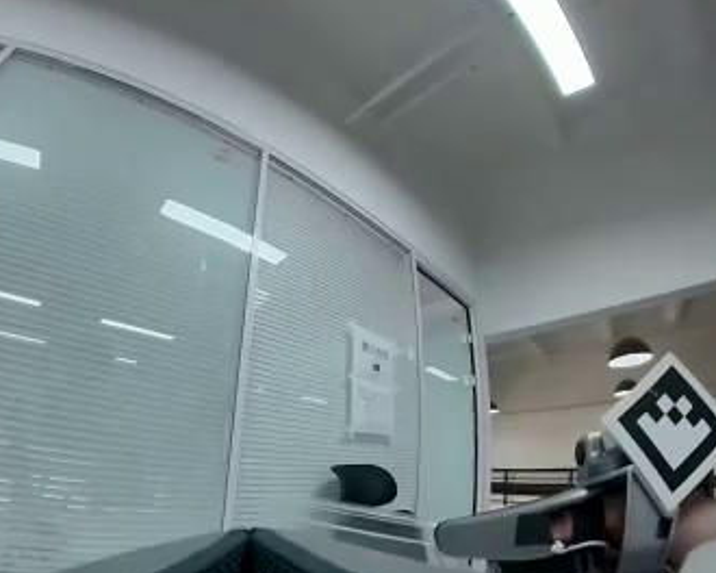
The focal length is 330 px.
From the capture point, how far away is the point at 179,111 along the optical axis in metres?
1.168

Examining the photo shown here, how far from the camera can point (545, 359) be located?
4739mm

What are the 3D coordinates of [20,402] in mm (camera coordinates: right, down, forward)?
(-749, 223, 449)

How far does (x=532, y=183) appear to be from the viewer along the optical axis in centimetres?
323.5

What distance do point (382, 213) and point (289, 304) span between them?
3.685 ft

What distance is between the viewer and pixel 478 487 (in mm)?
2223

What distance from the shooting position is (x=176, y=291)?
34.93 inches

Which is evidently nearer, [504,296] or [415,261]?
[415,261]

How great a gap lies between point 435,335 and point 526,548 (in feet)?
7.173

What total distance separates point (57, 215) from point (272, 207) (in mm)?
830

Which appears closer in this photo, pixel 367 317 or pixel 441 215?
pixel 367 317

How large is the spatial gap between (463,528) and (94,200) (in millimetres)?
1108

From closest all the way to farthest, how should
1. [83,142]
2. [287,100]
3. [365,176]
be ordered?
[83,142]
[287,100]
[365,176]

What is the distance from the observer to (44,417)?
0.478 m

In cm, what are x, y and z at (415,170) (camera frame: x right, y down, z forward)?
(50.1, -98.0, 292.1)

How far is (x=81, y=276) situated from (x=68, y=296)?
0.225 ft

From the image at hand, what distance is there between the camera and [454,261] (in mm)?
2921

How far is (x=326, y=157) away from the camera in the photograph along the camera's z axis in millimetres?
1886

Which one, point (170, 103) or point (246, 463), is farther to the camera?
point (170, 103)

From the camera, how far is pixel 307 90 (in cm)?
206.8

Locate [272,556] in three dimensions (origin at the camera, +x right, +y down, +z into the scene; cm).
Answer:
(-2.1, 7.9, 7.3)

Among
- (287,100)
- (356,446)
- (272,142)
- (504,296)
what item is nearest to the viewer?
(356,446)

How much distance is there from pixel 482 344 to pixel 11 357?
10.133 feet
